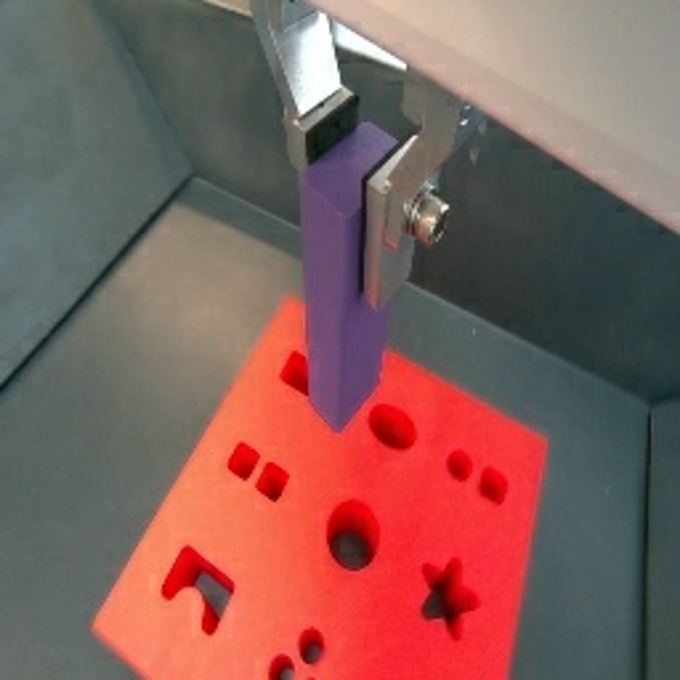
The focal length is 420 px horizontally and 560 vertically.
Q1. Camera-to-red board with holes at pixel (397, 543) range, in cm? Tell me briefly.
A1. About 27.3 cm.

